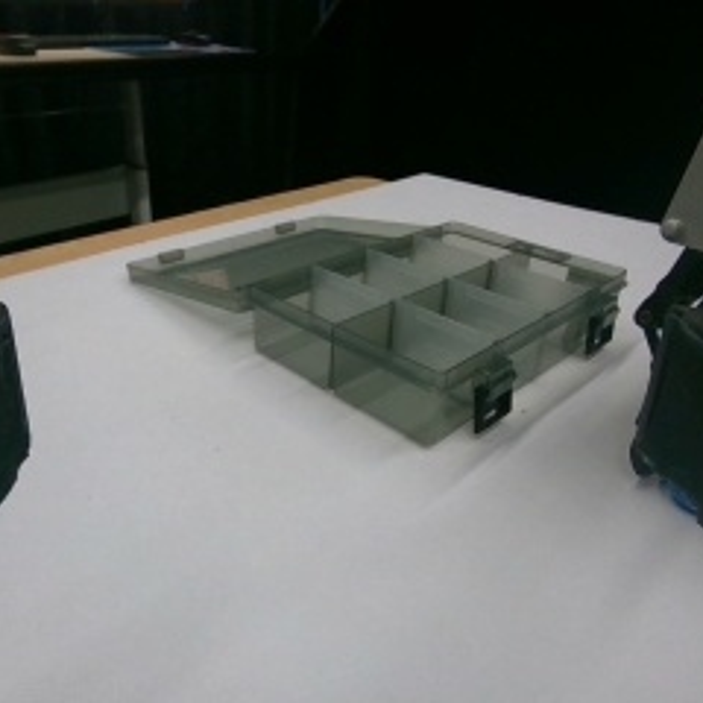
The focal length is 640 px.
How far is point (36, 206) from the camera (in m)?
1.59
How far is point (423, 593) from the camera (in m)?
0.22
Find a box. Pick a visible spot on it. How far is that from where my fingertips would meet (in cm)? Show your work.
Where the fingertips would meet: pixel (315, 324), depth ≈ 10.8 cm
Box: pixel (429, 332), depth ≈ 33.0 cm
Forward = object depth − fingertip depth = 33.0 − 10.8 = 22.2 cm
Right of the fingertips ≈ 6.9 cm
Down from the fingertips ≈ -0.5 cm
Distance = √(forward² + right² + down²) = √(22.2² + 6.9² + (-0.5)²) = 23.3 cm
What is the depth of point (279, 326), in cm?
35.1
